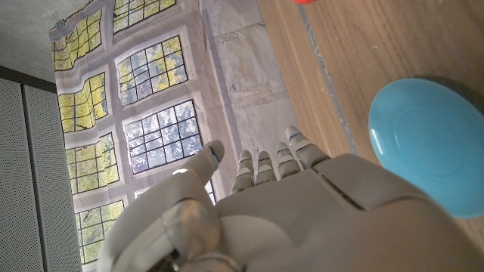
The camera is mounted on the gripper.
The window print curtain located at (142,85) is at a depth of 60.2 cm.
